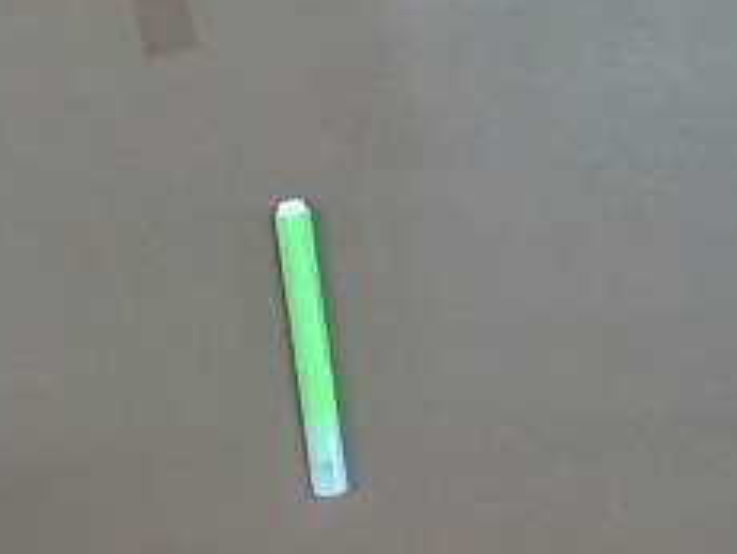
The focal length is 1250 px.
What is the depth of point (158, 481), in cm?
56.7
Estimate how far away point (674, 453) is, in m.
0.554
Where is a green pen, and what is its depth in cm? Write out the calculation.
Location: (306, 350)
Edge pixels: (291, 199), (333, 497)
Apparent size = √((333 − 291)² + (497 − 199)²) = 301 px
Physical size ≈ 13.5 cm
Distance = focal length × physical size ÷ apparent size = 1250 × 13.5 ÷ 301 = 56.1 cm
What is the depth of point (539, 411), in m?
0.556
